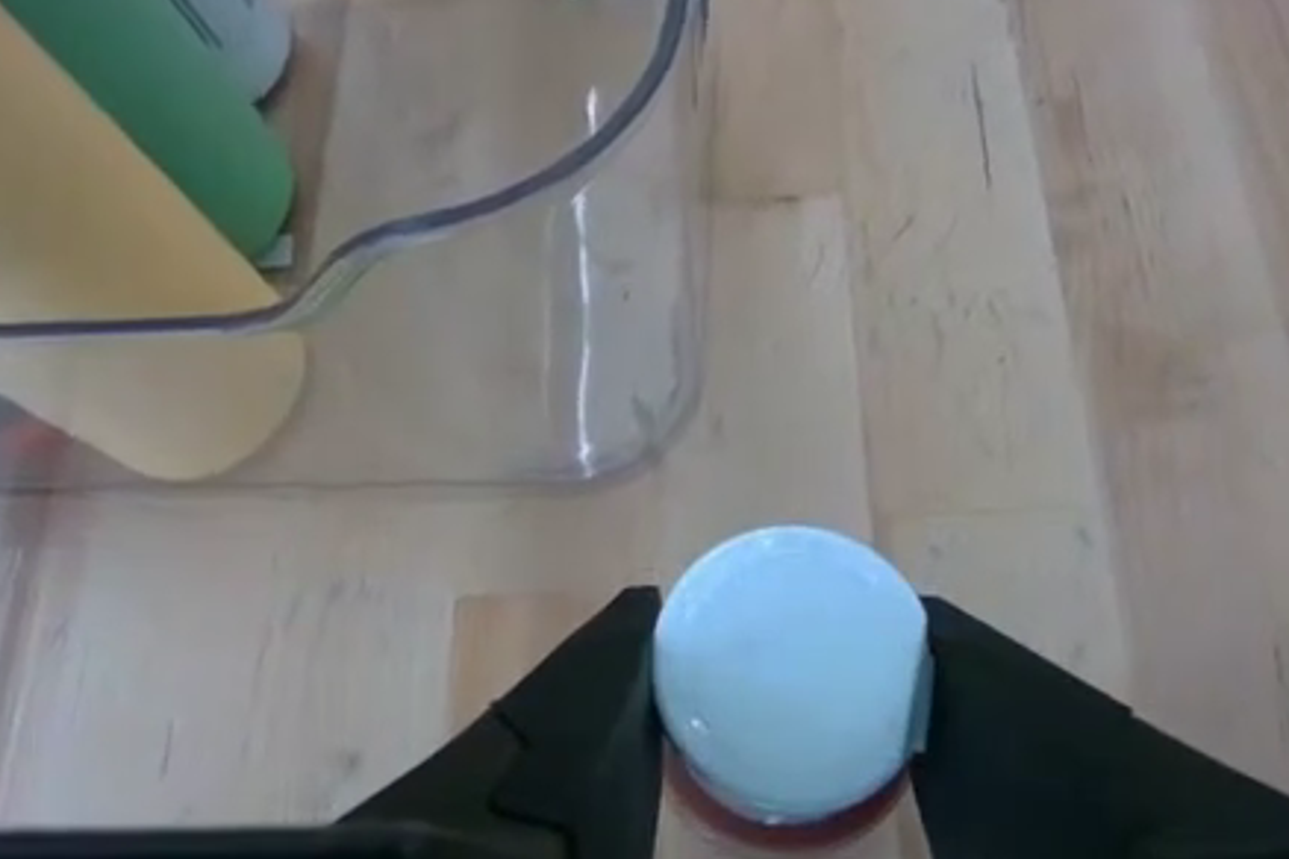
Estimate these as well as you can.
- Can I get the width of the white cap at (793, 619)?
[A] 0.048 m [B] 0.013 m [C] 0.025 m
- [C] 0.025 m
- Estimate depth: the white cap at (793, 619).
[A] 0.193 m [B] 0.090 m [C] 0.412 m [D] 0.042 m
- [B] 0.090 m
